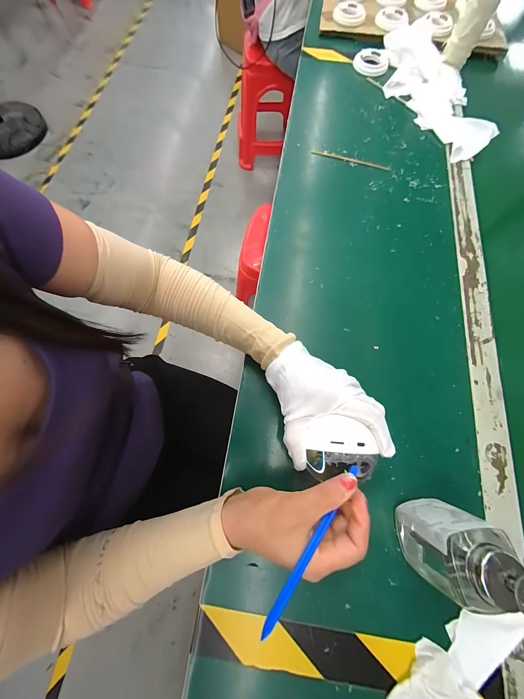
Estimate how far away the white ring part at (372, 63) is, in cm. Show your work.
Edges: (352, 62), (389, 62)
True size parallel to the image plane ≈ 8.1 cm
Size in pixels = 389 − 352 = 37 px
Focal length ≈ 250 px
Distance from the camera = focal length × true size / size in pixels = 250 × 8.1 / 37 = 54.7 cm
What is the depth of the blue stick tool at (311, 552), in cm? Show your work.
Edges: (356, 466), (260, 640)
True size parallel to the image plane ≈ 15.1 cm
Size in pixels = √((356 − 260)² + (640 − 466)²) = 199 px
Distance from the camera = focal length × true size / size in pixels = 250 × 15.1 / 199 = 19.0 cm
